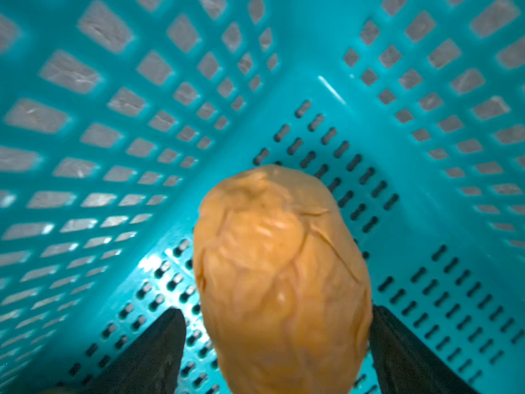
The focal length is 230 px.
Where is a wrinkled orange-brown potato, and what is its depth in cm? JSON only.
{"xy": [283, 277], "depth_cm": 7.2}
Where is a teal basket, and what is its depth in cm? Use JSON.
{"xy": [482, 125], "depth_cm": 8.5}
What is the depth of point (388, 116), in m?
0.107
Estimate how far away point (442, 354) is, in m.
0.122
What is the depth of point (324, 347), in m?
0.073
